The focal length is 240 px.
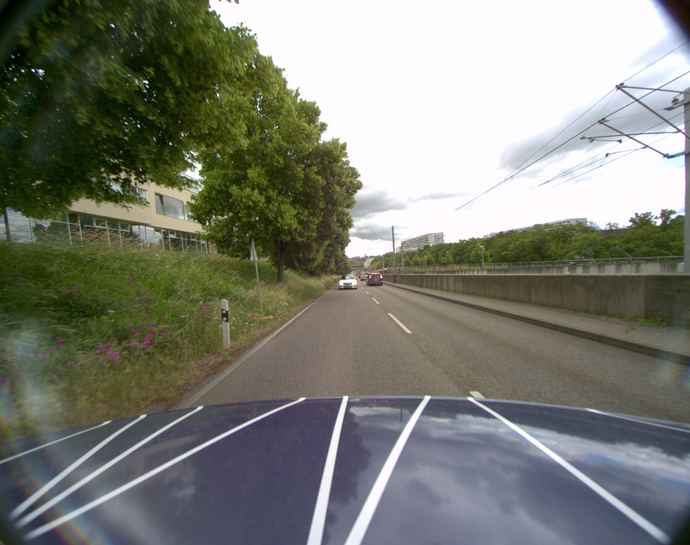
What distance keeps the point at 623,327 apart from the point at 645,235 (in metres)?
59.7

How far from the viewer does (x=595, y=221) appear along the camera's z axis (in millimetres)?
50971

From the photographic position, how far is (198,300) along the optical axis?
793 cm

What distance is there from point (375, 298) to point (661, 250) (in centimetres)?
5584

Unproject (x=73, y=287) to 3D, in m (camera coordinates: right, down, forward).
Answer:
(-6.32, 0.28, 5.61)

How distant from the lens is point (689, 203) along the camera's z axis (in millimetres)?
8427

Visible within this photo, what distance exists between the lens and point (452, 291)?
14685 mm

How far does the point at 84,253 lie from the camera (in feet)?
22.2

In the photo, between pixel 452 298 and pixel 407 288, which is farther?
pixel 407 288

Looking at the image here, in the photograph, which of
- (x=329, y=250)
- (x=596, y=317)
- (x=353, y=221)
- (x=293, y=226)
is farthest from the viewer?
(x=329, y=250)

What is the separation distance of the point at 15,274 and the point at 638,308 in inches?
515

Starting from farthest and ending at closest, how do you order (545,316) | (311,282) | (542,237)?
(542,237)
(311,282)
(545,316)

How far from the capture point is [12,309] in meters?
4.04

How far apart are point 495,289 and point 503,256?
70.3 meters

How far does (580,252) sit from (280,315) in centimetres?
5943

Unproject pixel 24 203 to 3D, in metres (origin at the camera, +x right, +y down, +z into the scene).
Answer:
(-6.72, -1.50, 5.06)

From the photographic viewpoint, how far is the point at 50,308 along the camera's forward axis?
4.37 meters

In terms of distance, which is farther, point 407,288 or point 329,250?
point 329,250

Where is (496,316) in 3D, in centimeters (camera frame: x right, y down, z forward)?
(502, 137, 810)

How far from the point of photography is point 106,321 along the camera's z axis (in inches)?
171

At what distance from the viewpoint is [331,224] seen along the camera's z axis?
14.5 metres

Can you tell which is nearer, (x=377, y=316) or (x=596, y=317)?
(x=596, y=317)

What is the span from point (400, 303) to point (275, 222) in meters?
7.76
